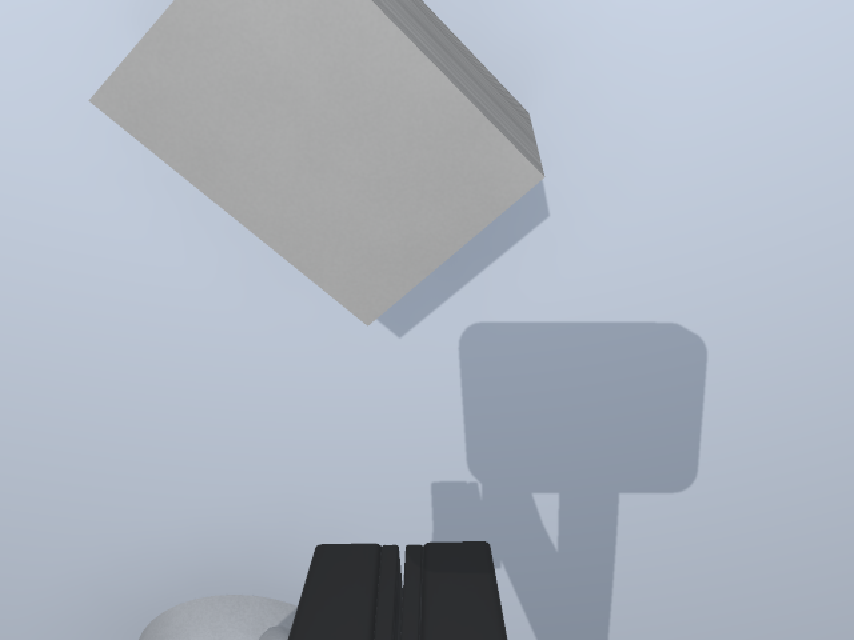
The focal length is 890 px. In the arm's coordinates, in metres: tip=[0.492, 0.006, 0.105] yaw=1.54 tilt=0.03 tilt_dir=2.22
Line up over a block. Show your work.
Block: at (331, 132)
Spot straight below the gripper: (415, 243)
Gap right in the image ≈ -0.012 m
Gap up in the image ≈ 0.043 m
Image right, in the arm's axes = (cos(yaw), sin(yaw)) = (cos(1.54), sin(1.54)) = (0.031, 1.000)
Image up, in the arm's axes = (-sin(yaw), cos(yaw)) = (-1.000, 0.031)
Move = gap right × image right + gap up × image up = -0.012 × (0.031, 1.000) + 0.043 × (-1.000, 0.031) = (-0.043, -0.011) m
Target = tip + move = (0.492, 0.006) + (-0.043, -0.011) = (0.449, -0.005) m
Distance to move = √((-0.043)² + (-0.011)²) = 0.044 m
Lined up before moving (within 0.02 m)? 0.044 ≥ 0.02, so no
